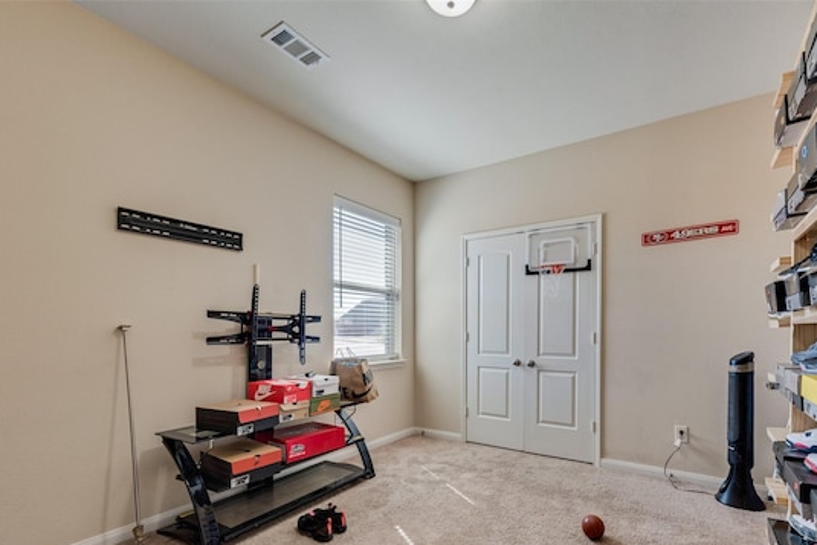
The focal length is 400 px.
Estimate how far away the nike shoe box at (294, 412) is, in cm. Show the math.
Opposite edges: (279, 415), (309, 408)
True size: about 20.6 cm
Size in pixels = sqrt((309 - 279)^2 + (415 - 408)^2) = 31 px
Depth = focal length * true size / size in pixels = 400 * 20.6 / 31 = 265.8 cm
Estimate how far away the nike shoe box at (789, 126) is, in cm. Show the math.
Opposite edges: (785, 95), (780, 148)
True size: about 21.6 cm
Size in pixels = sqrt((785 - 780)^2 + (148 - 95)^2) = 53 px
Depth = focal length * true size / size in pixels = 400 * 21.6 / 53 = 163.0 cm
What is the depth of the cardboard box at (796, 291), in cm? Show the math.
Opposite edges: (795, 271), (798, 309)
True size: about 13.8 cm
Size in pixels = sqrt((798 - 795)^2 + (309 - 271)^2) = 38 px
Depth = focal length * true size / size in pixels = 400 * 13.8 / 38 = 145.3 cm
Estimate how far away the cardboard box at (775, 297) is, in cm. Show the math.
Opposite edges: (773, 281), (778, 314)
True size: about 13.9 cm
Size in pixels = sqrt((778 - 773)^2 + (314 - 281)^2) = 33 px
Depth = focal length * true size / size in pixels = 400 * 13.9 / 33 = 168.5 cm
